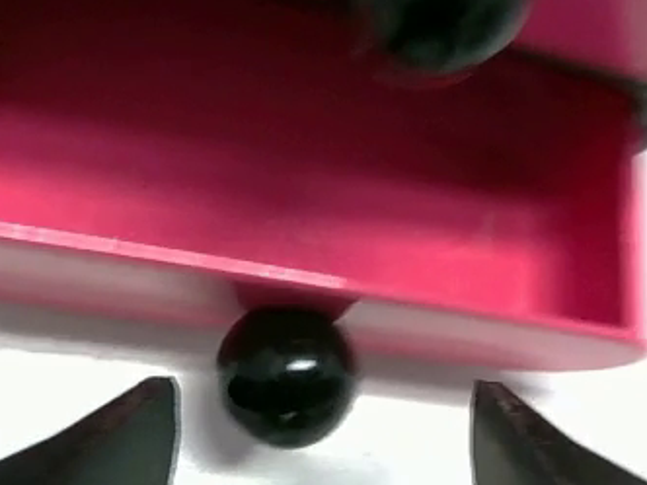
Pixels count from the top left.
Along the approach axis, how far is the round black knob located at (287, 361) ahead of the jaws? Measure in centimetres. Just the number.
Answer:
0.8
